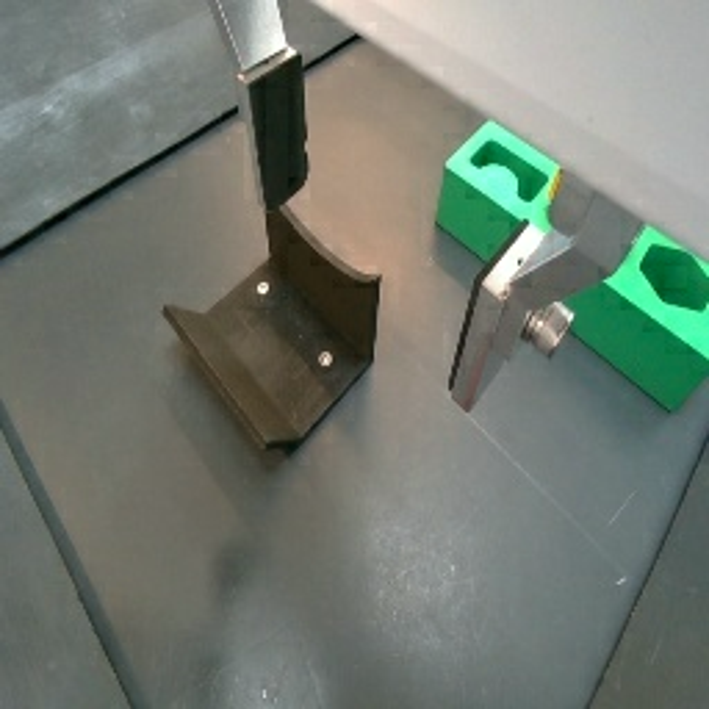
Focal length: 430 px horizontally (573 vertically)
Identify the one closer to the camera: the fixture at (281, 336) or the spot at (214, 34).
fixture at (281, 336)
Distance from camera: which is greater, the spot at (54, 397) or the spot at (278, 92)?
spot at (54, 397)
what is distance of the spot at (325, 283) to the camera
Use cm. Number only.
33.0
How far does the spot at (350, 200) lie from the point of view of this shot (cm)? Number only.
43.0
Does the spot at (148, 635) lie beyond 10 centimeters of the camera? (yes/no)
yes
I want to know how far the spot at (333, 322) is from the camera. Use cm. Number only.
34.5
The fixture at (281, 336) to the spot at (148, 635), how far (cm)? Number only.
17.6
